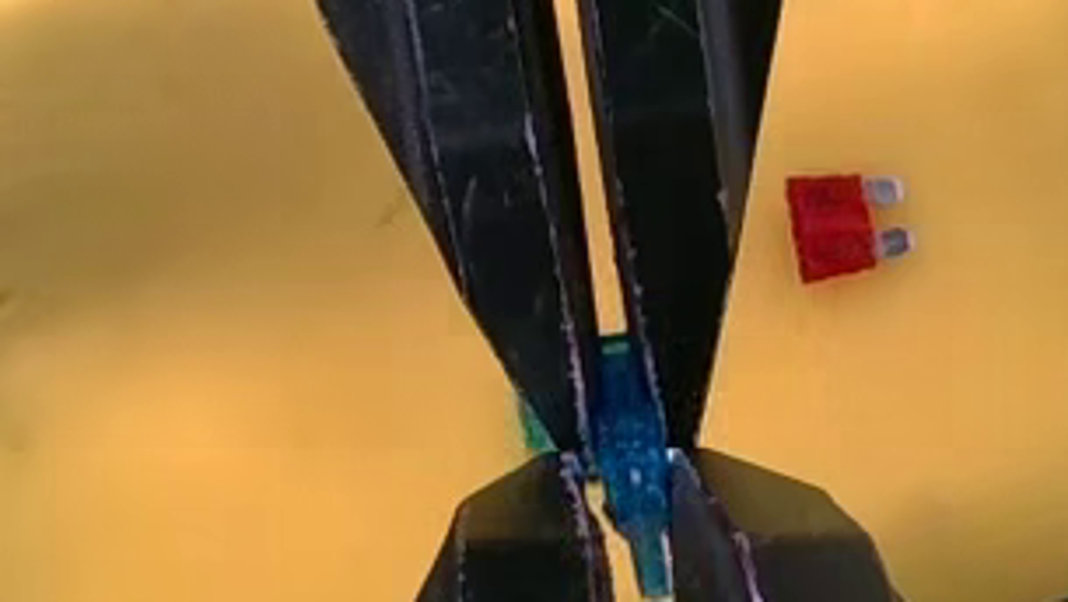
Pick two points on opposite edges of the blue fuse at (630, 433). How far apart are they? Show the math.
True size ≈ 1.5 cm
Edge pixels: (630, 337), (630, 544)
Size in pixels = 544 − 337 = 207 px
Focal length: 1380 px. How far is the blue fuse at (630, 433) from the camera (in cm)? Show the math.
Distance from the camera = focal length × true size / size in pixels = 1380 × 1.5 / 207 = 10.0 cm
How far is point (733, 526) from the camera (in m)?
0.08
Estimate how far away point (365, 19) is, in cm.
9.9
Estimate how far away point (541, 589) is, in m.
0.08
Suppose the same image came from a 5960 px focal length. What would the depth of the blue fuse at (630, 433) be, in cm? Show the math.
Distance from the camera = focal length × true size / size in pixels = 5960 × 1.5 / 207 = 43.2 cm
